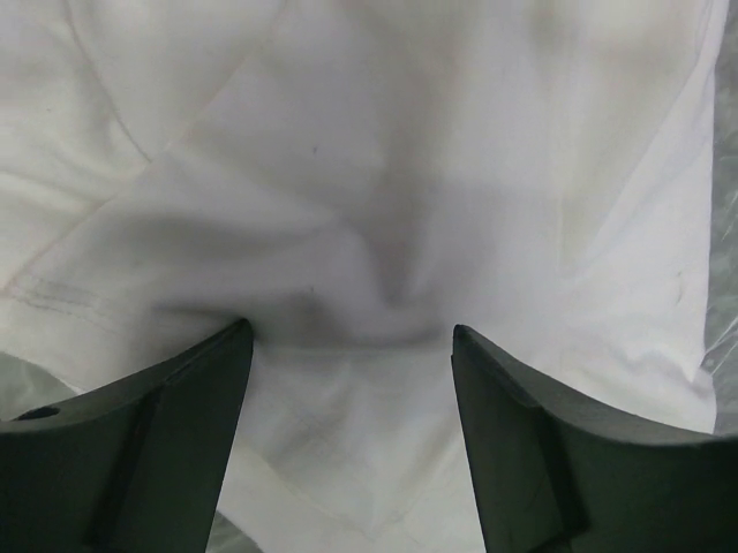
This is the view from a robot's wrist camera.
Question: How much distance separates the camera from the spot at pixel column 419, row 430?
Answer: 0.193 metres or so.

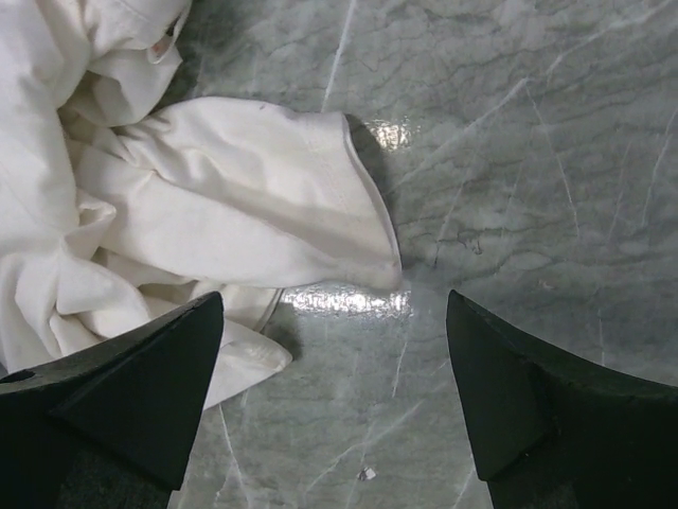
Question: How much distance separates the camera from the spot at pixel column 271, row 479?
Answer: 0.249 metres or so.

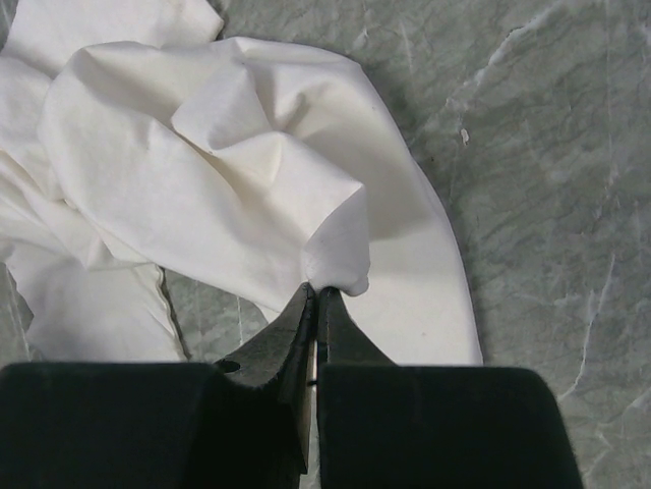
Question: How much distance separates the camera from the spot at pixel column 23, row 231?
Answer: 0.387 metres or so.

